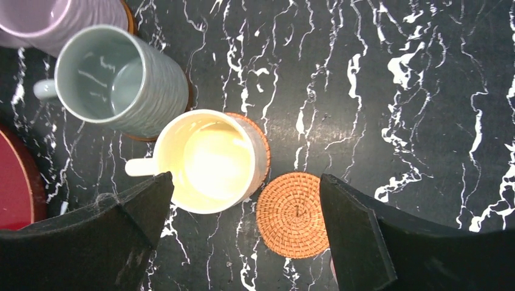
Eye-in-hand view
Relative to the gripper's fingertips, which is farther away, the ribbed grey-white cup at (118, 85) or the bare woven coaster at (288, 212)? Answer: the ribbed grey-white cup
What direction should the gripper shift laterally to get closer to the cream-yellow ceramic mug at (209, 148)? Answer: left
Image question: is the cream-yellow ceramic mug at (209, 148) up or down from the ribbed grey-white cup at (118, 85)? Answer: down
